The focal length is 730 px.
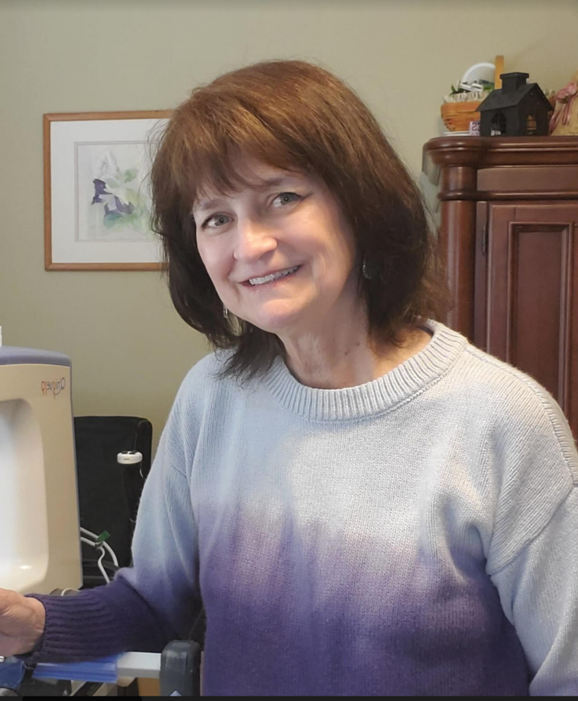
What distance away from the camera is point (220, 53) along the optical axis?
2.12m

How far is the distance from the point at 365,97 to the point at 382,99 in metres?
0.05

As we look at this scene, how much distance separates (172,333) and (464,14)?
122 centimetres

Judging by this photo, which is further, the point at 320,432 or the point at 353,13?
the point at 353,13

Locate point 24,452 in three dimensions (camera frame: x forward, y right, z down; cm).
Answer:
(112, -40, 15)

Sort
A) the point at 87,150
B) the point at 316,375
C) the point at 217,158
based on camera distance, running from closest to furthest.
1. the point at 217,158
2. the point at 316,375
3. the point at 87,150

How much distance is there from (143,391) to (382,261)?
1476 mm

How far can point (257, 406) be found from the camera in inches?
36.5

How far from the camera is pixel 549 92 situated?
1.85 metres

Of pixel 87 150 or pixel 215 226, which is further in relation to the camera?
pixel 87 150

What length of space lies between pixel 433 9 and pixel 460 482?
5.54ft

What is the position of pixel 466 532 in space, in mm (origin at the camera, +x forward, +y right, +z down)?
(764, 185, 190)

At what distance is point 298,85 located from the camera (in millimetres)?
767

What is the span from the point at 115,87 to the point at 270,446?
63.9 inches

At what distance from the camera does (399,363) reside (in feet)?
2.78

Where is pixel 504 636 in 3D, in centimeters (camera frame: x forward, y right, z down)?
(80, 23, 31)

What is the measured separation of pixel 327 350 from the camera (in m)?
0.88

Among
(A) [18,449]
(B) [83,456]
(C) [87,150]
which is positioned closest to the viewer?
(A) [18,449]

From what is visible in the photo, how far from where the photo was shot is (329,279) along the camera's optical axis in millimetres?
788

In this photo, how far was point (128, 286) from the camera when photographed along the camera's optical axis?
2.20 meters

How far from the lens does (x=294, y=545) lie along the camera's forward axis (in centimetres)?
84

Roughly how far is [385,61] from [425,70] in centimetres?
11

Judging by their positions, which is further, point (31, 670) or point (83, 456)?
point (83, 456)
